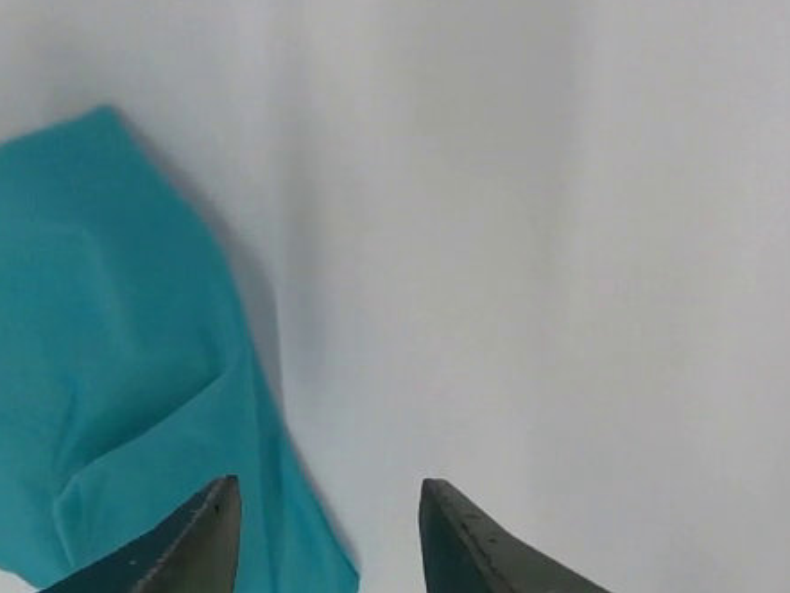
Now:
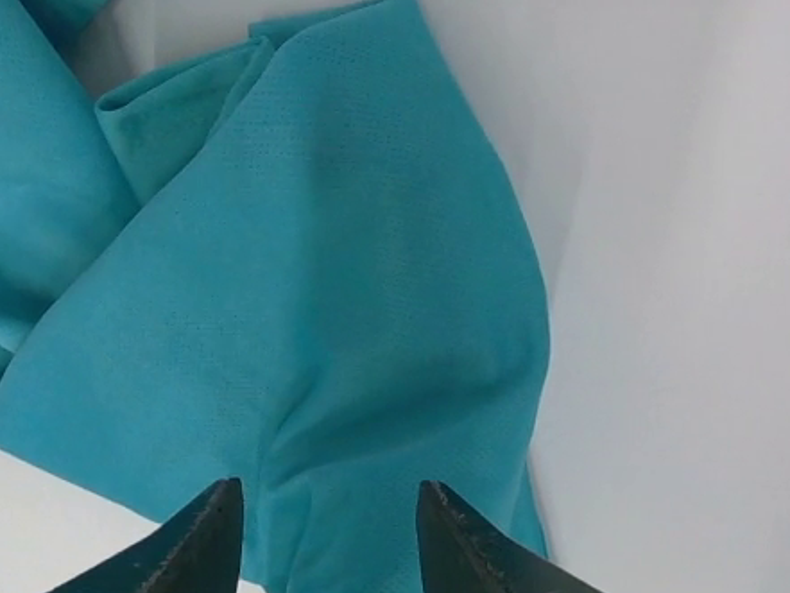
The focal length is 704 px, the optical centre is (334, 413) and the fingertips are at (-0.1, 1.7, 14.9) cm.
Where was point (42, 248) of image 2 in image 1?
out of view
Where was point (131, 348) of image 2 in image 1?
out of view
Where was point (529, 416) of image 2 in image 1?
[246, 393]
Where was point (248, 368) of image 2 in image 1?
[26, 406]
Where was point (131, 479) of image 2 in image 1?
out of view
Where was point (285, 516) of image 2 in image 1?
[72, 518]
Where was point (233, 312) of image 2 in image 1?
[2, 362]
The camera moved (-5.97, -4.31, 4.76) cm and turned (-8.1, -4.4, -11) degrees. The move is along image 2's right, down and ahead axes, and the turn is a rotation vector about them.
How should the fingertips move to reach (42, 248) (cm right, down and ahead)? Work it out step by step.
Match in image 1: out of view, so can't triangulate
Estimated depth ≈ 22.1 cm
Right of the camera = (x − centre x) × depth ÷ focal length = (42 − 334) × 22.1 ÷ 704 = -9.2 cm
Down from the camera = (y − centre y) × depth ÷ focal length = (248 − 413) × 22.1 ÷ 704 = -5.2 cm
From the fingertips = (right, down, depth) − fingertips = (-9.2, -5.2, 22.1) − (-0.1, 1.7, 14.9) = (-9.1, -6.9, 7.2) cm
Between the fingers? no
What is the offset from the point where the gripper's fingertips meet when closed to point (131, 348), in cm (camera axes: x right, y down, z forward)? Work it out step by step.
Match in image 1: out of view, so can't triangulate
Estimated depth ≈ 20.7 cm
Right of the camera = (x − centre x) × depth ÷ focal length = (131 − 334) × 20.7 ÷ 704 = -6.0 cm
Down from the camera = (y − centre y) × depth ÷ focal length = (348 − 413) × 20.7 ÷ 704 = -1.9 cm
From the fingertips = (right, down, depth) − fingertips = (-6.0, -1.9, 20.7) − (-0.1, 1.7, 14.9) = (-5.9, -3.6, 5.8) cm
Between the fingers? no
